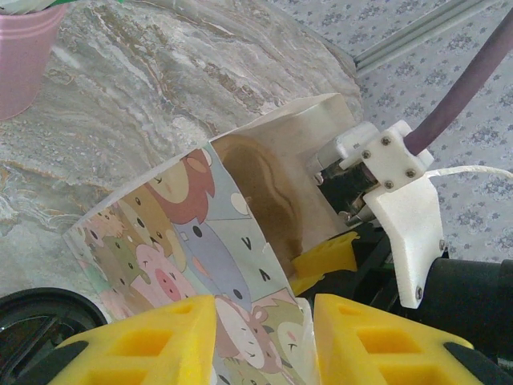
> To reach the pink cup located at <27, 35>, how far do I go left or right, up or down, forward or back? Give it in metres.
left by 0.153 m, up by 0.077 m and forward by 0.154 m
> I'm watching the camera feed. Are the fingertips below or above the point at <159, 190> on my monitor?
below
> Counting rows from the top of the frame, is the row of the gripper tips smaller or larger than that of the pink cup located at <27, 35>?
larger
